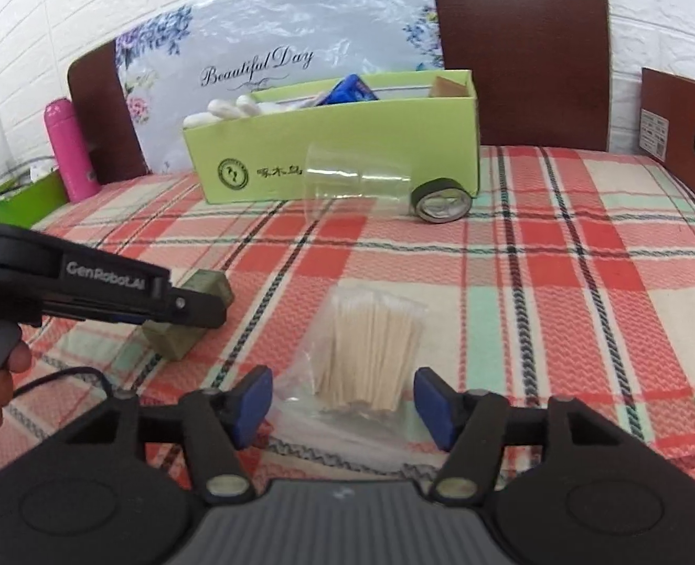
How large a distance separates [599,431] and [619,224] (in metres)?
0.256

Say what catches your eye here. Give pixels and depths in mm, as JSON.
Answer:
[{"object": "carton", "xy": [167, 343], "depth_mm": 197}, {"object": "pink bottle", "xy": [67, 148], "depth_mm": 525}]

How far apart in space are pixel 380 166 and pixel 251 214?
0.134m

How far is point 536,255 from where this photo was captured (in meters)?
0.242

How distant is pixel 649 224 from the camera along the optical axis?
0.244 metres

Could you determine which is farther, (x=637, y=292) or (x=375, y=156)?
(x=375, y=156)

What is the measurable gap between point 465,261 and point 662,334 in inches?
5.45

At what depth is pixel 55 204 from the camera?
563 millimetres

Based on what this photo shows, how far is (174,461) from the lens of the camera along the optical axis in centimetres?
14.1

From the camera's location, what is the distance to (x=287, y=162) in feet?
1.116

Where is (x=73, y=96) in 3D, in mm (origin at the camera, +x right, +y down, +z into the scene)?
(-514, -350, 538)

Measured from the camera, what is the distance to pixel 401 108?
0.920 feet

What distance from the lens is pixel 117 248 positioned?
35.5cm

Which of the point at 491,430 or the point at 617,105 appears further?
the point at 617,105

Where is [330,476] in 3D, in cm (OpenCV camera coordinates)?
(-0.7, 7.7, 14.3)

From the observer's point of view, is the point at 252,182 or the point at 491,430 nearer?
the point at 491,430

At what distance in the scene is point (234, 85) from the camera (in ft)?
1.532

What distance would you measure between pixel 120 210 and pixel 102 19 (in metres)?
0.374
